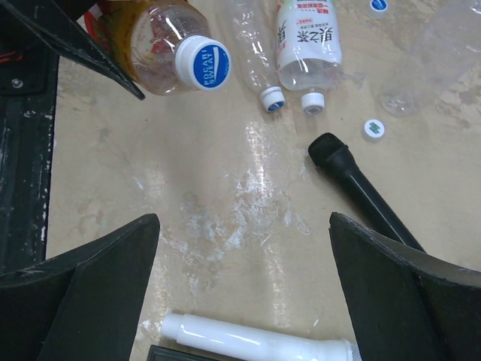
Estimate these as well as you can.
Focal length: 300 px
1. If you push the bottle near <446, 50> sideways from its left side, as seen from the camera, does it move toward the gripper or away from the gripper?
away from the gripper
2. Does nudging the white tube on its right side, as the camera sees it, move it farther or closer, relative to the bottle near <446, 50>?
farther
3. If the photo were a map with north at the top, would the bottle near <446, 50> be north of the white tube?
yes
